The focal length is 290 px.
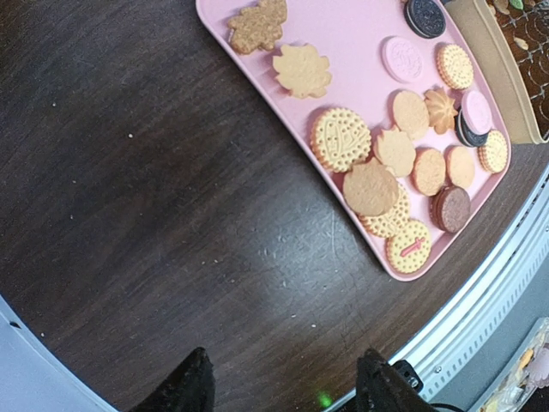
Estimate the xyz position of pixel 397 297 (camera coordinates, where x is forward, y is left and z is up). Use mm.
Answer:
(254, -111, -79)

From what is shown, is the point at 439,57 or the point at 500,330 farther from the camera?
the point at 500,330

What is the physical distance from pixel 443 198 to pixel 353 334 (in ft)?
0.485

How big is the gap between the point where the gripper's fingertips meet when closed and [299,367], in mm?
170

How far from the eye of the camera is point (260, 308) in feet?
0.724

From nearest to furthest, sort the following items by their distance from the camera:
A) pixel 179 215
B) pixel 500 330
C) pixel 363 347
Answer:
pixel 179 215 < pixel 363 347 < pixel 500 330

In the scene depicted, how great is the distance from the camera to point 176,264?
0.654 feet

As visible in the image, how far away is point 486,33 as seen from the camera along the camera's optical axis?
0.649 feet

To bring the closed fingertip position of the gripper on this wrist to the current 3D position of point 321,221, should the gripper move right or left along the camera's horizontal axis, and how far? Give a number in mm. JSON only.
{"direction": "right", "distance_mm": 29}

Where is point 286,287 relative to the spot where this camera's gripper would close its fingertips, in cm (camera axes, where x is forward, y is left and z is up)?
(13.0, -0.2, -0.5)

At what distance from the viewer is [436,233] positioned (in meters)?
0.249

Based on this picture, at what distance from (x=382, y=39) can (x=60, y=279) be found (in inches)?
13.07

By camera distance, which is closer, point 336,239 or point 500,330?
point 336,239

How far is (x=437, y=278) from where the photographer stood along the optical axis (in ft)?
0.870

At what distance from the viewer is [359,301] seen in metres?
0.243

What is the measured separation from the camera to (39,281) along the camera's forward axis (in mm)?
171

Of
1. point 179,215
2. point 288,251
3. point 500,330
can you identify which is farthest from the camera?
point 500,330

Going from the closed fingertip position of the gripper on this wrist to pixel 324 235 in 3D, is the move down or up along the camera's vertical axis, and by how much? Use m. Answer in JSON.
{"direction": "up", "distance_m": 0.037}

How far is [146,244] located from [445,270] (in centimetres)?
28.3

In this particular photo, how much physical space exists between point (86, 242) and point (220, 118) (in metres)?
0.135

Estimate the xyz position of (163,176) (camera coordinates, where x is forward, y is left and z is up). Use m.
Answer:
(0.188, 0.083, 0.027)

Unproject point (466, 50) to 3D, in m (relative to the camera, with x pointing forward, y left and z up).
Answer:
(0.224, -0.191, 0.171)

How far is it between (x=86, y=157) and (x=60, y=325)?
141 millimetres

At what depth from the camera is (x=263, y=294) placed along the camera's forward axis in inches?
8.64

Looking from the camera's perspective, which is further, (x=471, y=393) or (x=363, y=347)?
(x=471, y=393)

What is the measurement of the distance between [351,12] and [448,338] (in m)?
0.360

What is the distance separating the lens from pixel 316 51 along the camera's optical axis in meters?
0.186
